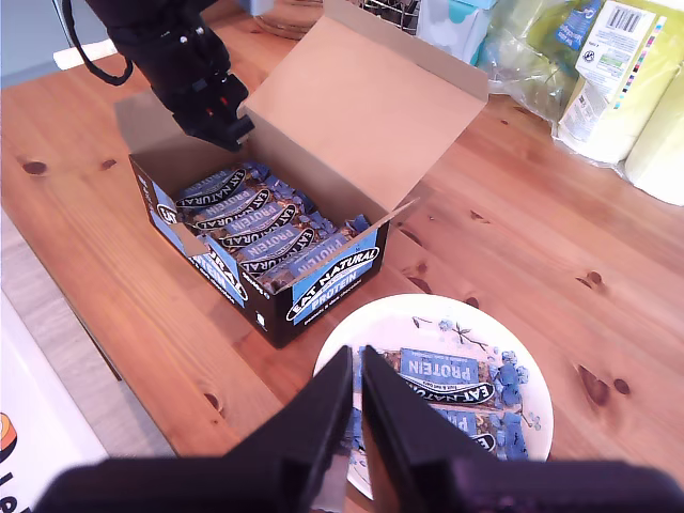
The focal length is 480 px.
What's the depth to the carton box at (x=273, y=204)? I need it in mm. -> The carton box at (x=273, y=204) sits 543 mm from the camera.
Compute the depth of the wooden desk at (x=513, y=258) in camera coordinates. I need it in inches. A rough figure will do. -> The z-distance from the camera to the wooden desk at (x=513, y=258) is 21 in.
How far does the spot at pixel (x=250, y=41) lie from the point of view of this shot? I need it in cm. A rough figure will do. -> The camera sees the spot at pixel (x=250, y=41) at a depth of 84 cm.
